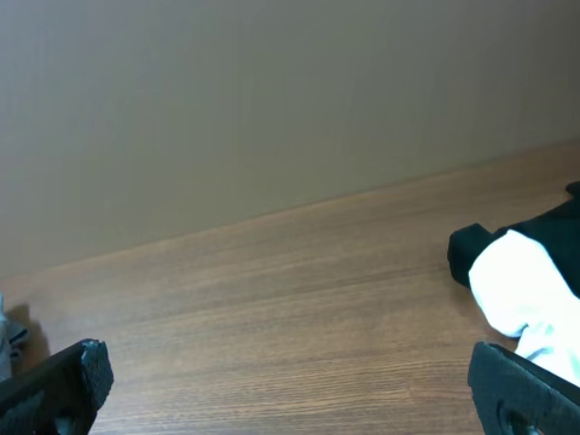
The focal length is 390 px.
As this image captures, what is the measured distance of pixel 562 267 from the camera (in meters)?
0.309

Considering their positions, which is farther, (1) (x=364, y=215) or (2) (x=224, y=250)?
(2) (x=224, y=250)

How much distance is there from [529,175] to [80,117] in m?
0.652

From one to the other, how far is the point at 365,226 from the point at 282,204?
0.172m

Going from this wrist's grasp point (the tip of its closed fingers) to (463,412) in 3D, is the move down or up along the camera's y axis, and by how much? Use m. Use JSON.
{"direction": "down", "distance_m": 0.096}

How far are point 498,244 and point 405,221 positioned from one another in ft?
0.586

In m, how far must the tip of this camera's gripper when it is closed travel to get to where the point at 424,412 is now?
0.223

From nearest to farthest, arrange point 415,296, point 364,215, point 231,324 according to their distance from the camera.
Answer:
point 415,296 < point 231,324 < point 364,215

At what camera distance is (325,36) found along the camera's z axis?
20.15 inches

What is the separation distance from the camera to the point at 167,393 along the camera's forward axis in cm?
36.5

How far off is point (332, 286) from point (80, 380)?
0.359m

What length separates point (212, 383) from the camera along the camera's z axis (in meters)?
0.358

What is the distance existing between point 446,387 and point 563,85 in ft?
1.473

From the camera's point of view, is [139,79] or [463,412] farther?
[139,79]

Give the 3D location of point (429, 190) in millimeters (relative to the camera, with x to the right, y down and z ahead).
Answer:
(197, -38, 552)

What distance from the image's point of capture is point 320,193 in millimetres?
630

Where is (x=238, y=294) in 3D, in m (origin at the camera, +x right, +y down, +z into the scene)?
(-0.062, 0.093, 0.475)

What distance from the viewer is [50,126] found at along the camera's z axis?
61.9 cm

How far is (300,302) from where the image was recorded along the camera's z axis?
42.2cm

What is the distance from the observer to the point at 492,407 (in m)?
0.087

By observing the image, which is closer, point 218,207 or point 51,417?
point 51,417

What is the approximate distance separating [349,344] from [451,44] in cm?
40.0

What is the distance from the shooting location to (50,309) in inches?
23.70

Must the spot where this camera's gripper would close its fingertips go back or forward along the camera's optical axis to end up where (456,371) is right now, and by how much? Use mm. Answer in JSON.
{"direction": "forward", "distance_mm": 195}

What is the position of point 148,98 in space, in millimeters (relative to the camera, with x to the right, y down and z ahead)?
(-210, -177, 579)

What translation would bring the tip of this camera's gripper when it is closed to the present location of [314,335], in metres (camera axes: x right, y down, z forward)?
(0.024, 0.077, 0.277)

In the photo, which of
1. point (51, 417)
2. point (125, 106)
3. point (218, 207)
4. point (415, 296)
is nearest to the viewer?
point (51, 417)
